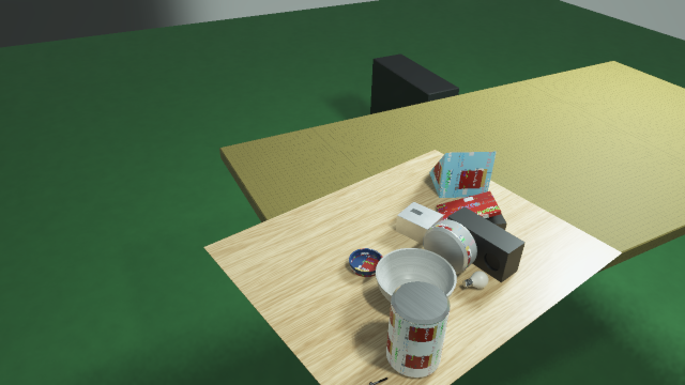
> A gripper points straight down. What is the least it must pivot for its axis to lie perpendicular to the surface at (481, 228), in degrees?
1°
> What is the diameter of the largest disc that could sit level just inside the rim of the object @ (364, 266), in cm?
5 cm
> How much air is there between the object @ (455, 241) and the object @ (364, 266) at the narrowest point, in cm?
7 cm
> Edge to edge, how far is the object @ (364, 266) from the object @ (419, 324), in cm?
12 cm
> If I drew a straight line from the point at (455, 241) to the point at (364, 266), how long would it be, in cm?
16 cm
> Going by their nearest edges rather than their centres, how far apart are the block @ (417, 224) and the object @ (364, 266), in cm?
8 cm
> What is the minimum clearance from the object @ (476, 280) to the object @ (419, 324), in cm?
12 cm
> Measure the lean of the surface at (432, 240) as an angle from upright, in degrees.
0°
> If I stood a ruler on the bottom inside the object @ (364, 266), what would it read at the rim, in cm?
1 cm
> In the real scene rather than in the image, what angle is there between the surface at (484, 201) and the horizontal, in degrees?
17°
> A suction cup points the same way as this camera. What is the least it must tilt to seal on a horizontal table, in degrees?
56°
